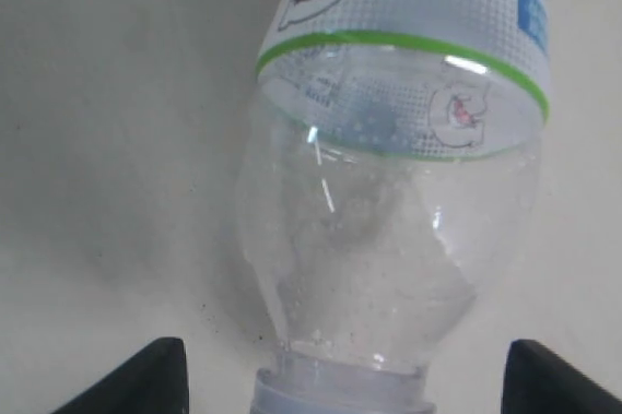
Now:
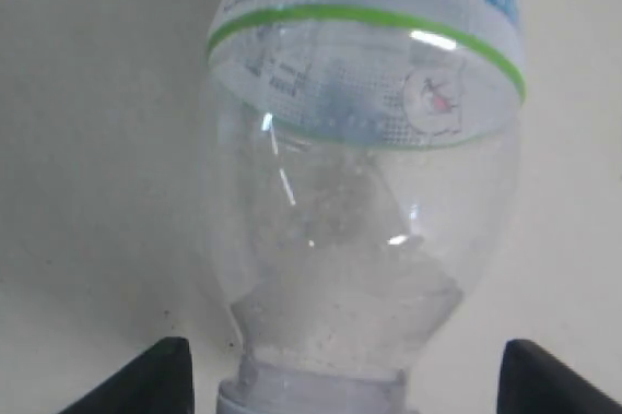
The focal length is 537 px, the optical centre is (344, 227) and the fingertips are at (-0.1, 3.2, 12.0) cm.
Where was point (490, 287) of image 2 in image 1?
[504, 293]
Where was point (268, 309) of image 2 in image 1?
[304, 304]
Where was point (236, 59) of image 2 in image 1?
[285, 78]
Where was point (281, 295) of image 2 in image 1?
[316, 293]
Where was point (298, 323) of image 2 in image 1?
[330, 319]
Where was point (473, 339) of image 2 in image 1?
[486, 340]
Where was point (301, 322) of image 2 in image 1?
[332, 318]
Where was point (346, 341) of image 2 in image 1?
[373, 336]
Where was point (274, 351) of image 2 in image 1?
[309, 342]
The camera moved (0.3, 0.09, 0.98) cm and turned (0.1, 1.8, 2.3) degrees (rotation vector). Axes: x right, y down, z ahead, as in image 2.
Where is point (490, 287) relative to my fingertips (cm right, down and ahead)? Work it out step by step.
In image 1: (504, 293)
Lens distortion: small
Corrected for the turn = (504, 293) rotated by (-0.1, -1.8, -2.3) degrees = (488, 287)
Disparity in x = 488 − 490 = -2 px, too small to triangulate
Estimated depth ≈ 16.4 cm
Right of the camera = (x − centre x) × depth / focal length = (490 − 344) × 16.4 / 537 = 4.5 cm
Down from the camera = (y − centre y) × depth / focal length = (287 − 227) × 16.4 / 537 = 1.8 cm
From the fingertips = (right, down, depth) − fingertips = (4.5, 1.8, 16.4) − (-0.1, 3.2, 12.0) = (4.6, -1.4, 4.4) cm
Would closing now pinch that exact spot? no
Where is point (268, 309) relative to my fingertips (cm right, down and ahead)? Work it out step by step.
In image 1: (304, 304)
Lens distortion: small
Corrected for the turn = (304, 304) rotated by (-0.1, -1.8, -2.3) degrees = (290, 307)
Disparity in x = 290 − 268 = 22 px
Pixels from centre = 290 − 344 = -54 px
Depth = (focal length × move right − pixels from centre × move ahead) / disparity = (537 × 0.3 − (-54) × 0.98) / 22 = (161.1 − (-52.92)) / 22 = 214.02 / 22 = 9.7 cm
Right of the camera = (x − centre x) × depth / focal length = (268 − 344) × 9.7 / 537 = -1.4 cm
Down from the camera = (y − centre y) × depth / focal length = (309 − 227) × 9.7 / 537 = 1.5 cm
From the fingertips = (right, down, depth) − fingertips = (-1.4, 1.5, 9.7) − (-0.1, 3.2, 12.0) = (-1.3, -1.7, -2.3) cm
Would closing now pinch that exact spot? no
